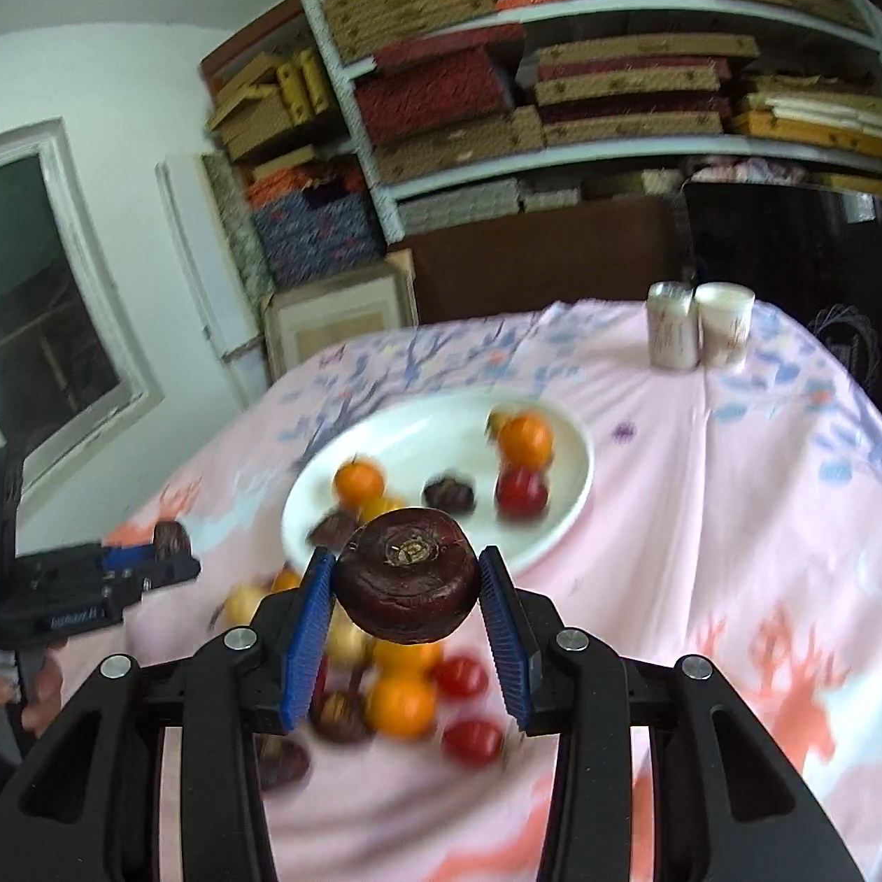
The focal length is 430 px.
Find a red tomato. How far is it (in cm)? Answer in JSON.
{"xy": [461, 678], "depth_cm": 19.9}
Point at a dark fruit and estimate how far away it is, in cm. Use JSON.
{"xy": [407, 573], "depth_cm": 10.8}
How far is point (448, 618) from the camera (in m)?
0.106
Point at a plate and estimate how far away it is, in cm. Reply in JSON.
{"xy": [423, 438], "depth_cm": 43.4}
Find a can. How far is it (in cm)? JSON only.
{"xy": [671, 312], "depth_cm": 38.8}
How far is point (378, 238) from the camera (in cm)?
138.8
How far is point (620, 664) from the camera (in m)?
0.067
